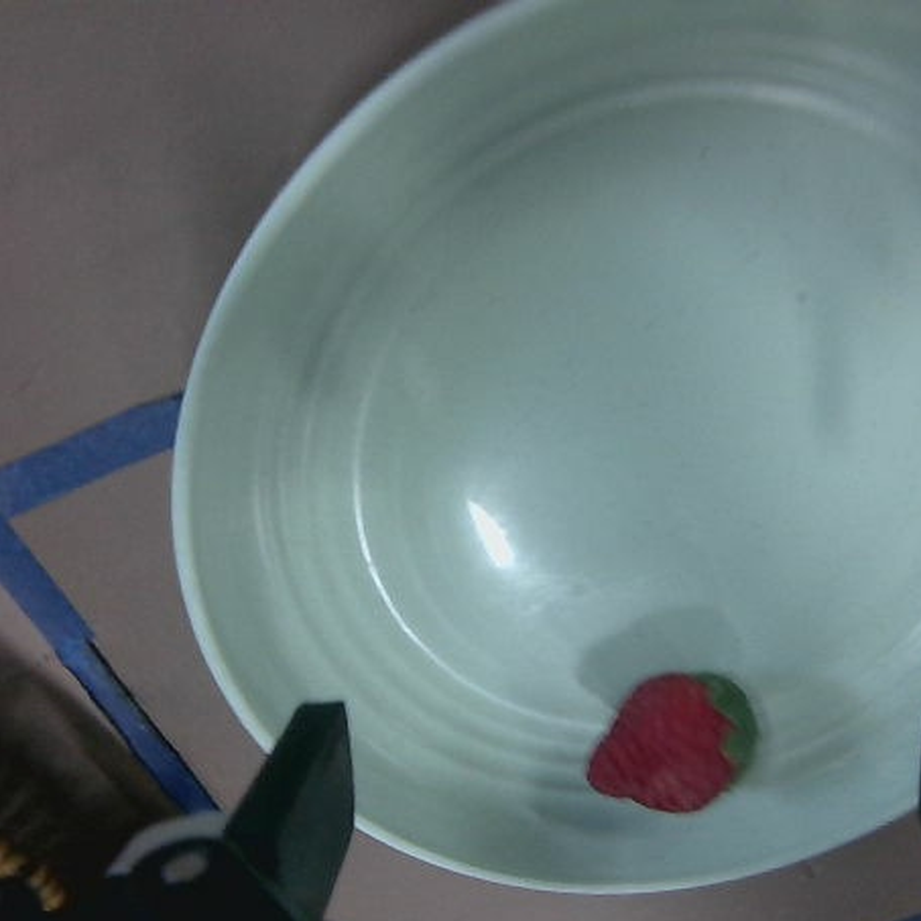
### In the tool frame, what's the up-or-down component of the offset to the strawberry @ (680,741) from the tool axis in centimeters?
Down 3.1 cm

### how far do I still have to push forward to be even with the plate @ (739,336)
Report lengths in centimeters.
Approximately 4.1 cm

### State the lateral offset of the plate @ (739,336) with respect to the gripper tips. Report lengths in centimeters.
Right 2.1 cm

### How much approach distance remains between the fingertips and the strawberry @ (680,741) in centimeters?
Approximately 5.3 cm

### The strawberry @ (680,741), relative to the gripper: left side or right side?
Right

